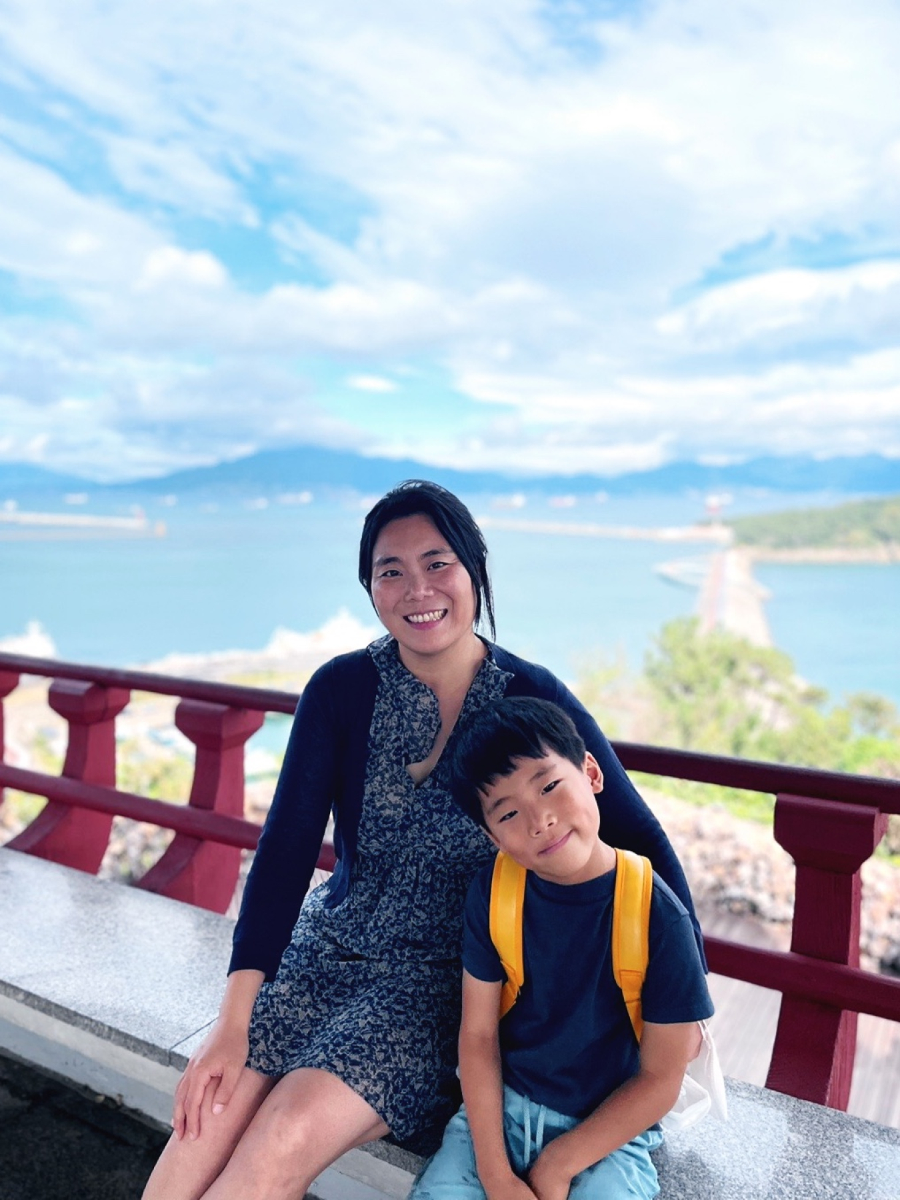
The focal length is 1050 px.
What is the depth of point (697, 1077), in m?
1.33
